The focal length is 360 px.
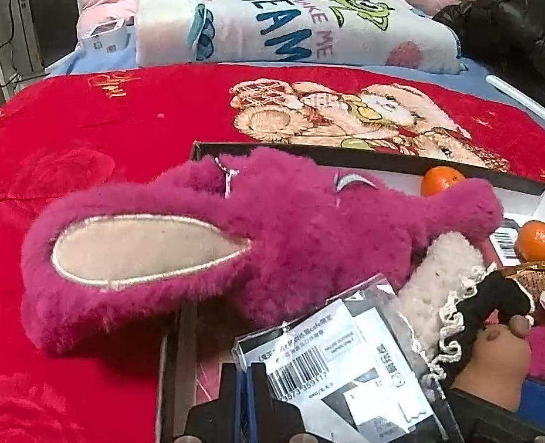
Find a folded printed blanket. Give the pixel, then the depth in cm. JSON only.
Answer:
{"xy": [285, 22], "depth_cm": 50.3}

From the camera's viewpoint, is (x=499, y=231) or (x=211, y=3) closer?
(x=499, y=231)

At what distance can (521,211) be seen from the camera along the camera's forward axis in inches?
10.71

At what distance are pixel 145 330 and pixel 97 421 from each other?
51 millimetres

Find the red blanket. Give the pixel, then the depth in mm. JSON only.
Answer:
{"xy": [3, 287], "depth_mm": 171}

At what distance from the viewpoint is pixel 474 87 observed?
58.7 cm

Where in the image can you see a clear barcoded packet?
(343, 362)

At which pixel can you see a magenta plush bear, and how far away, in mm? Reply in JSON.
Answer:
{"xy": [215, 238], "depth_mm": 122}

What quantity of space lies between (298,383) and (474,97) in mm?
574

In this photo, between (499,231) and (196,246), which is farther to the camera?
(499,231)

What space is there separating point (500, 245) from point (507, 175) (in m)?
0.067

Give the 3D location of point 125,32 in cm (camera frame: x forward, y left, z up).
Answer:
(56.5, 25.8, 36.4)

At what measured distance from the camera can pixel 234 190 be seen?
0.465ft

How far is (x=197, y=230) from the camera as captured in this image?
120 mm

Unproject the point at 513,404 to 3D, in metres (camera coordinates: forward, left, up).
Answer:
(0.103, -0.096, -0.065)

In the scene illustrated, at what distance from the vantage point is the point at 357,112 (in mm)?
383

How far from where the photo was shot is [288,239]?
129 millimetres

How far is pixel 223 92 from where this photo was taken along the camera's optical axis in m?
0.391

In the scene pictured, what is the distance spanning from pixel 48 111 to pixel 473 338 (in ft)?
1.461

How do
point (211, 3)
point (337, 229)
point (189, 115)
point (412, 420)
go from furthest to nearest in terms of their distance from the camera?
point (211, 3) > point (189, 115) > point (337, 229) > point (412, 420)

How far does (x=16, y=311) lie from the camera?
159mm

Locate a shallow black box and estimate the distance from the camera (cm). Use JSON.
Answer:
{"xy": [357, 156], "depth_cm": 24.1}
